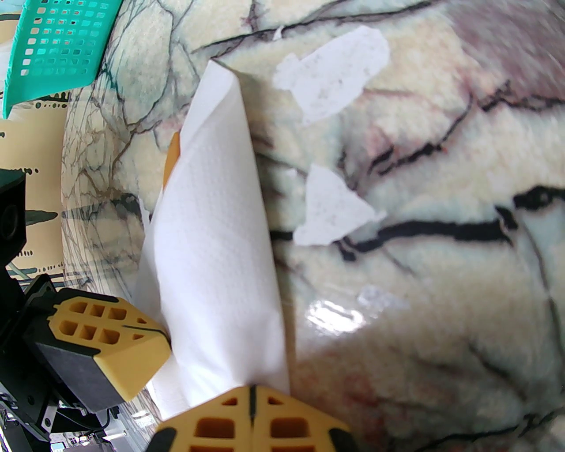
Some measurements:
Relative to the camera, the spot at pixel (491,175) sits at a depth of 4.1 cm.
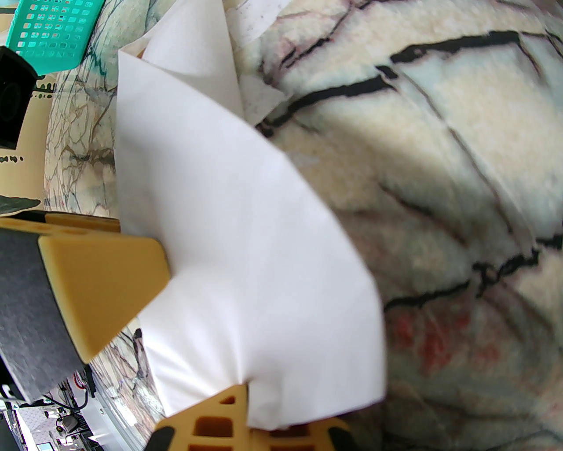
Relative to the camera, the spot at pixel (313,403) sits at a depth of 6.4 cm.
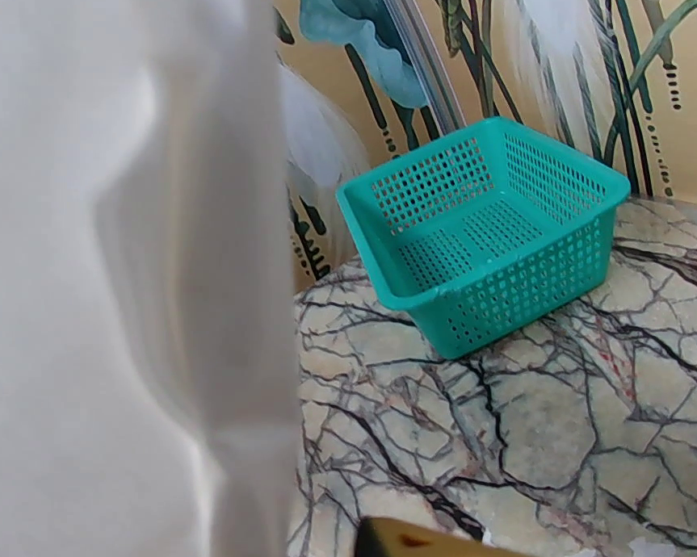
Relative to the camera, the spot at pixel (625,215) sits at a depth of 58.2 cm.
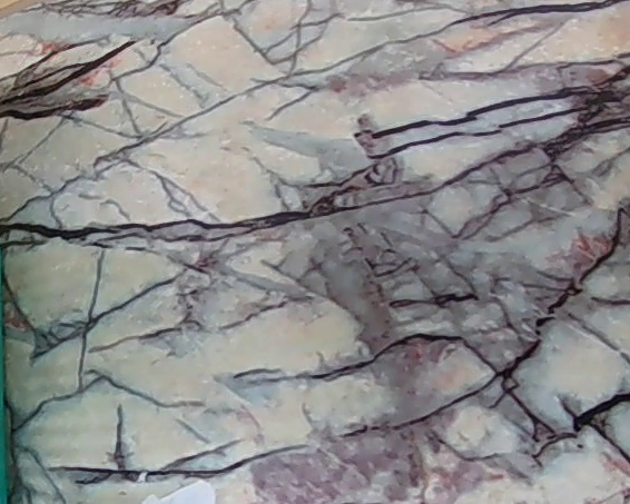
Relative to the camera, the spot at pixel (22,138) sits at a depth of 45.1 cm.
